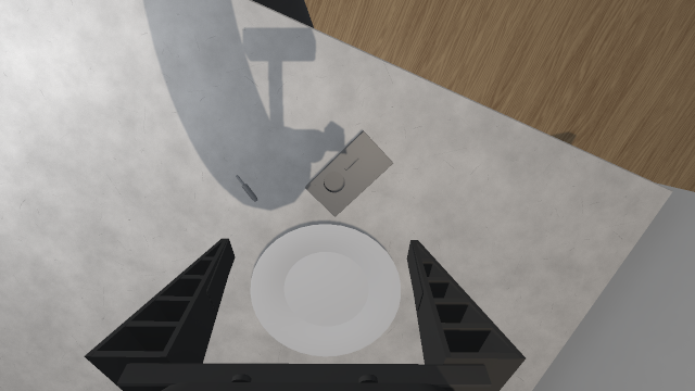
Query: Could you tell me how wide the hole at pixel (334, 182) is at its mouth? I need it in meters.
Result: about 0.032 metres
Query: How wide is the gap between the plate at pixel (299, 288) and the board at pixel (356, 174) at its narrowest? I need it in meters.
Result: about 0.012 metres
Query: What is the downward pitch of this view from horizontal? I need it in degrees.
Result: about 74 deg
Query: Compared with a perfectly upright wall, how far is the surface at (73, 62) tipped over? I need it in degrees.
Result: about 90 deg
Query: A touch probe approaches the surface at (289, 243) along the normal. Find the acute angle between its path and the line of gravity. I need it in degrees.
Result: about 11 deg
